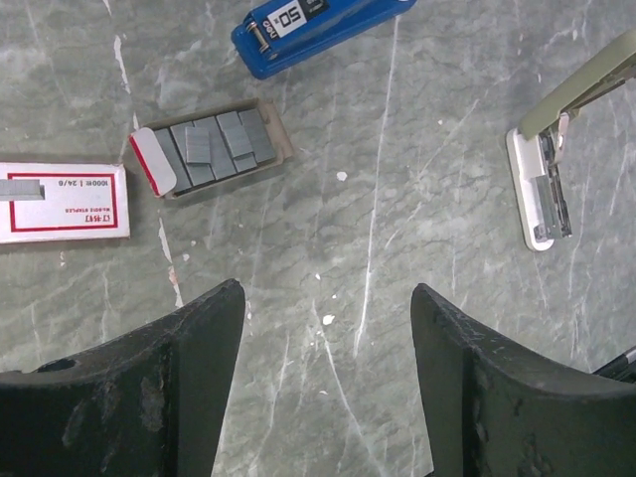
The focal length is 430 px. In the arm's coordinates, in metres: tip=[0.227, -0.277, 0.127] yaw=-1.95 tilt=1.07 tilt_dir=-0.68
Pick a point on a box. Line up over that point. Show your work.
Box: at (18, 201)
Where the gripper would land: (237, 288)
Gap right in the picture: about -0.107 m
Gap up in the picture: about 0.038 m
Picture right, in the arm's axes = (cos(yaw), sin(yaw)) = (cos(-1.95), sin(-1.95)) = (-0.370, -0.929)
Picture up, in the arm's axes = (-sin(yaw), cos(yaw)) = (0.929, -0.370)
Move = gap right * picture right + gap up * picture up = -0.107 * (-0.370, -0.929) + 0.038 * (0.929, -0.370) = (0.075, 0.085) m
Target = tip + move = (0.227, -0.277) + (0.075, 0.085) = (0.302, -0.192) m
Distance to move = sqrt(0.075^2 + 0.085^2) = 0.113 m
Lined up before the move (within 0.02 m)? 0.113 >= 0.02, so no
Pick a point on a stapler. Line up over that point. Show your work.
Stapler: at (536, 139)
Where the gripper would land: (237, 288)
Gap right in the picture: about 0.223 m
Gap up in the picture: about 0.120 m
Picture right, in the arm's axes = (cos(yaw), sin(yaw)) = (cos(-1.95), sin(-1.95)) = (-0.370, -0.929)
Picture up, in the arm's axes = (-sin(yaw), cos(yaw)) = (0.929, -0.370)
Move = gap right * picture right + gap up * picture up = 0.223 * (-0.370, -0.929) + 0.120 * (0.929, -0.370) = (0.029, -0.252) m
Target = tip + move = (0.227, -0.277) + (0.029, -0.252) = (0.256, -0.529) m
Distance to move = sqrt(0.029^2 + (-0.252)^2) = 0.254 m
Lined up before the move (within 0.02 m)? 0.254 >= 0.02, so no
